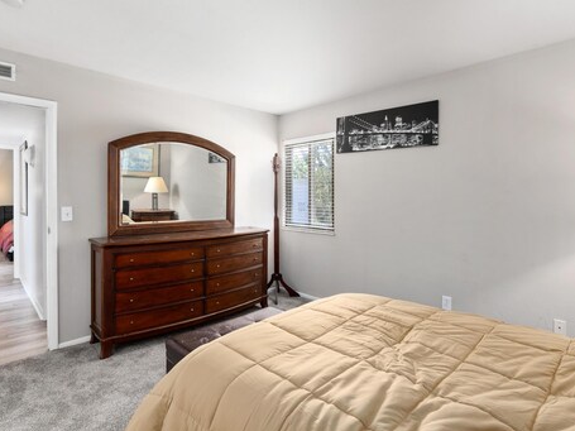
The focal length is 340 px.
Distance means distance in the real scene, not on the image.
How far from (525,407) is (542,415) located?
1.8 inches

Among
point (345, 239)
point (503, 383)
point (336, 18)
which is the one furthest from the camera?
point (345, 239)

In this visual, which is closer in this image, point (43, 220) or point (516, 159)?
point (516, 159)

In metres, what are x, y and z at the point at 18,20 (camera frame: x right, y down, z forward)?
(-1.76, -1.29, 2.32)

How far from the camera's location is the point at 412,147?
3274 millimetres

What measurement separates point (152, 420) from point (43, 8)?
2.41 metres

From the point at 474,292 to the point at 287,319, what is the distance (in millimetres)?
1997

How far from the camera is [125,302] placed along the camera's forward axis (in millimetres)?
3017

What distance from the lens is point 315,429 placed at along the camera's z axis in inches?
38.8

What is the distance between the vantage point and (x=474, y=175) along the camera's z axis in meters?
2.86

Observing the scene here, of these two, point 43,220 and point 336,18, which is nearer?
point 336,18

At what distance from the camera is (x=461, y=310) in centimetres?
299

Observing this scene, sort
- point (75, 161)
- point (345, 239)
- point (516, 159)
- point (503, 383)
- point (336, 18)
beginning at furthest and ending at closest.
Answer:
point (345, 239), point (75, 161), point (516, 159), point (336, 18), point (503, 383)

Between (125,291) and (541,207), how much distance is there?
3.41m

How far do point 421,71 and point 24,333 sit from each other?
4.51 meters

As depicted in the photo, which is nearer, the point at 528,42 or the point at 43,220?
the point at 528,42

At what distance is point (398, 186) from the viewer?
3411 millimetres

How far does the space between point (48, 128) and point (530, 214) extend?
409 centimetres

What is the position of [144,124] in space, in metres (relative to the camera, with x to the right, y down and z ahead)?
(-1.44, -0.94, 3.56)

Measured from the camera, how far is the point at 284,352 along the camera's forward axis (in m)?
1.42

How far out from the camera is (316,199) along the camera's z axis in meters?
4.34

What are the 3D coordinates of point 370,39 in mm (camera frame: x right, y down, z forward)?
(620, -1299, 2419)

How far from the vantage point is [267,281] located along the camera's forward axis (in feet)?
14.1
